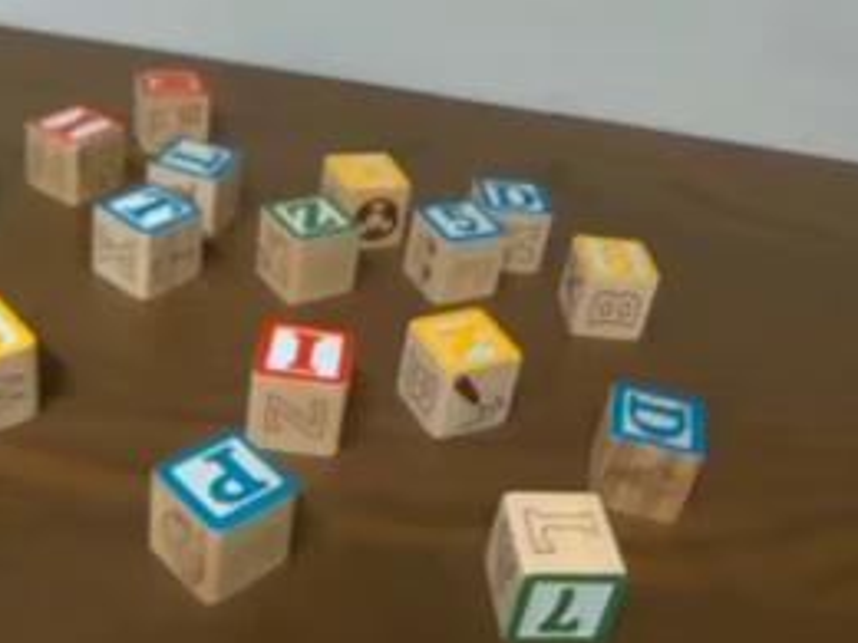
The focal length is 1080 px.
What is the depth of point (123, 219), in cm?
39.5
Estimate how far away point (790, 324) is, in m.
0.48
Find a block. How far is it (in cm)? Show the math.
Location: (222, 486)
Edges: (168, 567), (273, 462)
Size in the image = sqrt((273 - 168)^2 + (567 - 462)^2) = 148 px
True size: about 4.1 cm
Depth = focal length * true size / size in the image = 1080 * 4.1 / 148 = 29.9 cm
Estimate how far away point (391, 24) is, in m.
0.60
